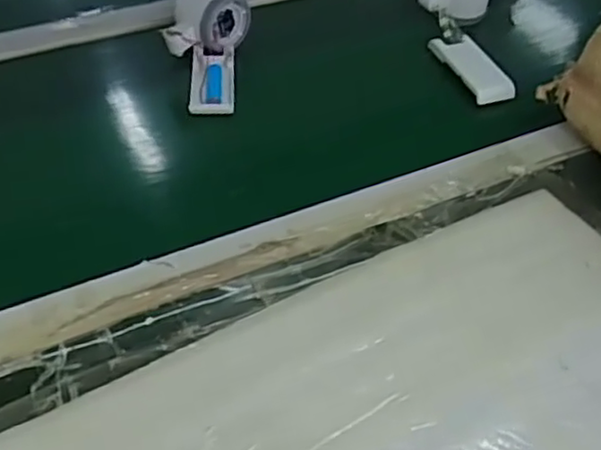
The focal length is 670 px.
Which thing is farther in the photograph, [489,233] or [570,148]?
[570,148]

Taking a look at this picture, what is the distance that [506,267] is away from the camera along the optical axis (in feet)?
1.56

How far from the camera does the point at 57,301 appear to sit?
44.8cm

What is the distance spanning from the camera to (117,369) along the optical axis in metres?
0.41

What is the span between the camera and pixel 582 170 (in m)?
0.56

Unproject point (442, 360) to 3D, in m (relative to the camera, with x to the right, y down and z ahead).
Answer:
(0.089, 0.085, 0.418)

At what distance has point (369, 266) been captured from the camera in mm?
461

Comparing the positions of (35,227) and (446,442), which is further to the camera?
(35,227)

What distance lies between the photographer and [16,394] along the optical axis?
40.0 centimetres

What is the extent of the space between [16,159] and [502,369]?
1.520 ft

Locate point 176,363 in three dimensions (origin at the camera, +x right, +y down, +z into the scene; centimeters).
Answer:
(-7.7, 8.6, 41.1)

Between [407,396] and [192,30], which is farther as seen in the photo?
[192,30]

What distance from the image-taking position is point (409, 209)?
512 millimetres

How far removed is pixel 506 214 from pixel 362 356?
17.3 centimetres

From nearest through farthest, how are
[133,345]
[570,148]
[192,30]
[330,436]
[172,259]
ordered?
[330,436], [133,345], [172,259], [570,148], [192,30]

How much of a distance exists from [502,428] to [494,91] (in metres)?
0.33

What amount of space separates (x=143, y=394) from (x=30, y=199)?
0.29 m

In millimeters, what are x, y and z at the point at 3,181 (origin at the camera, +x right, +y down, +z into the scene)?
(-273, -40, 612)

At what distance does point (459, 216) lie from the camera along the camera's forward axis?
510 millimetres

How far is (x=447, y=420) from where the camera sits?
1.292ft

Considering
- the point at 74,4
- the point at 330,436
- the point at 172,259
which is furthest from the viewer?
the point at 74,4

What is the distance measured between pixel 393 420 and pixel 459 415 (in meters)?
0.04

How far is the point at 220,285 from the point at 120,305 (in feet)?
0.22
